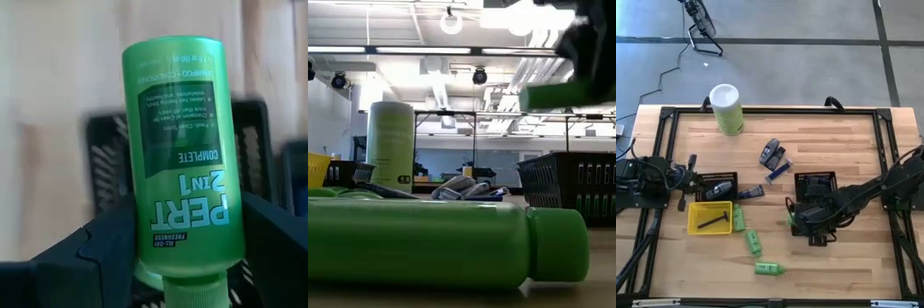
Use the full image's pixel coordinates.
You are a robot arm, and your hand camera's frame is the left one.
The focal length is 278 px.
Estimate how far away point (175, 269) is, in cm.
8.6
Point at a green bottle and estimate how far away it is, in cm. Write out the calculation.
Position in the image: (181, 145)
Edge pixels: (133, 176), (237, 169)
Size in the image = sqrt((237 - 133)^2 + (176 - 169)^2) = 104 px
Physical size ≈ 3.5 cm
Depth = focal length * physical size / size in the image = 278 * 3.5 / 104 = 9.4 cm
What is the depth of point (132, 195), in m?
0.098
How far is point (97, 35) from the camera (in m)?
0.214
